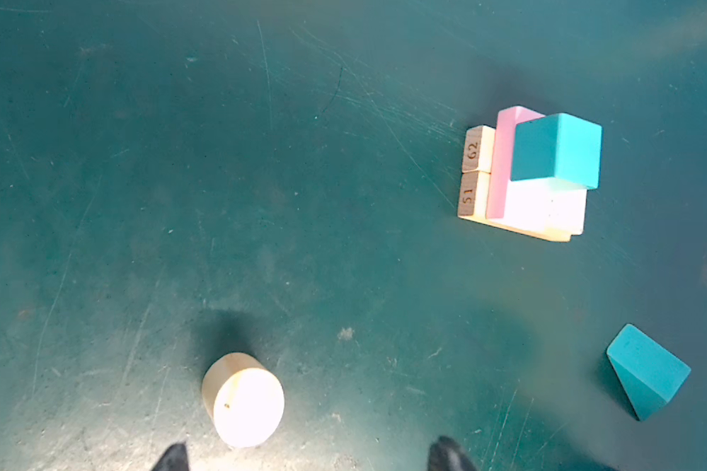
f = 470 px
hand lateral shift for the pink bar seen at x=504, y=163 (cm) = right by 11
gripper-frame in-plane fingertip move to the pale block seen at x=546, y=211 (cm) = right by 13 and down by 4
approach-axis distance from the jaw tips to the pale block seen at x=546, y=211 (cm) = 17
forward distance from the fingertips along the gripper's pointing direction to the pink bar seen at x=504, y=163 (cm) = 17
